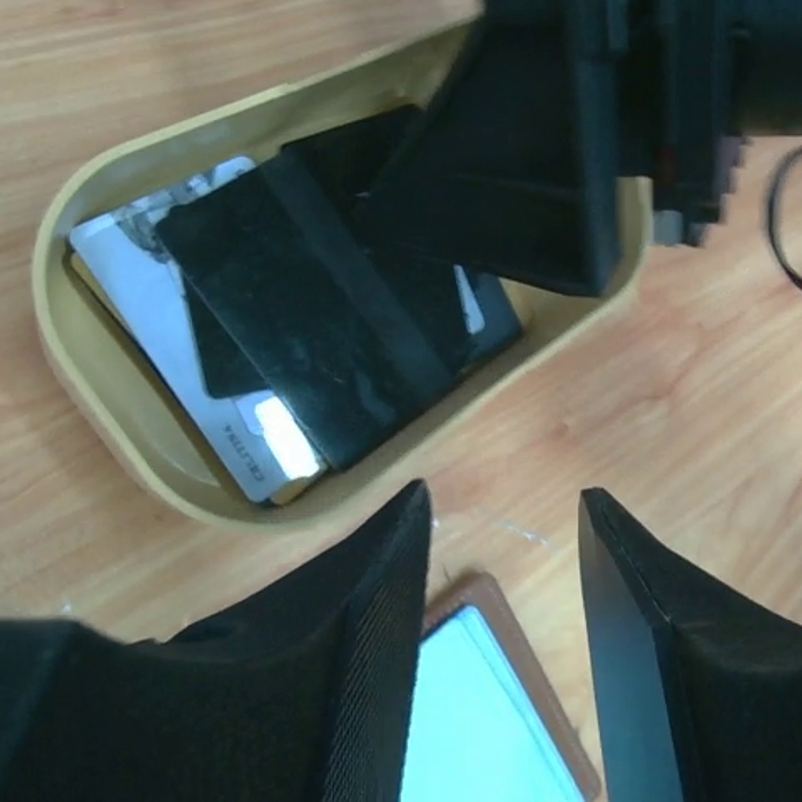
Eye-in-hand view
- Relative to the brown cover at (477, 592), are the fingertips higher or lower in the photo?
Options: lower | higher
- higher
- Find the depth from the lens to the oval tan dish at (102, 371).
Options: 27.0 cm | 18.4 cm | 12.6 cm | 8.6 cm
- 18.4 cm
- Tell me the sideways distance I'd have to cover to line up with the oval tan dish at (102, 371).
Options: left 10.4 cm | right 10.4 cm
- left 10.4 cm
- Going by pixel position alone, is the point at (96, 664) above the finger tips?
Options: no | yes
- no
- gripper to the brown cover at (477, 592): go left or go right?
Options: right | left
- left
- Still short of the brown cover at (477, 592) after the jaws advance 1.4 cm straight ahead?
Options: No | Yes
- Yes
